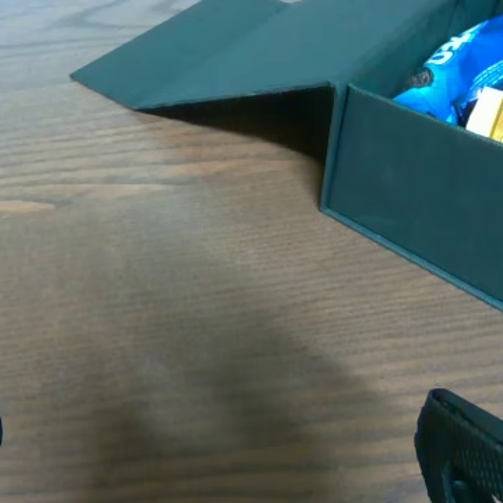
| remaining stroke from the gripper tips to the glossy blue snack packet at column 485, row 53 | 8.6 in |
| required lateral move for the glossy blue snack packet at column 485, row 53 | right |
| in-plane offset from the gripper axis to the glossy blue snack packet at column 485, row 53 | 6.5 in right; 2.4 in up |
